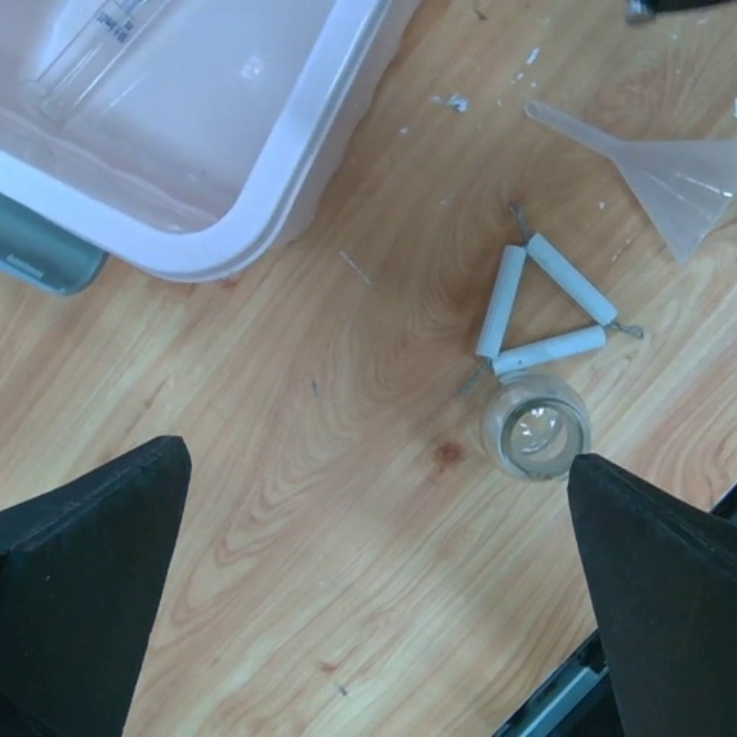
the funnel near column 685, row 175 L-R distance from jaws	Right: 14.3 cm.
TCP to the funnel near column 685, row 175 along tool axis	19.5 cm.
